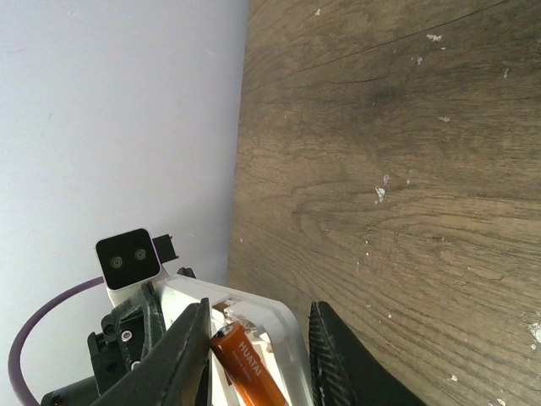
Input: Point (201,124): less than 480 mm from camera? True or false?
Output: false
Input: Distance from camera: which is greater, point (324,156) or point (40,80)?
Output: point (40,80)
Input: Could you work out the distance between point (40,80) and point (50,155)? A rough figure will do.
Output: about 115 mm
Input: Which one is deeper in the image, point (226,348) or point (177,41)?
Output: point (177,41)
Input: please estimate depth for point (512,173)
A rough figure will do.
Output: about 221 mm
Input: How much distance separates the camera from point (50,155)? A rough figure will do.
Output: about 530 mm
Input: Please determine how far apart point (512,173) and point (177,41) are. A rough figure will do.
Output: about 567 mm
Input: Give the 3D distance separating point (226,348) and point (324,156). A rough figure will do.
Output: about 335 mm
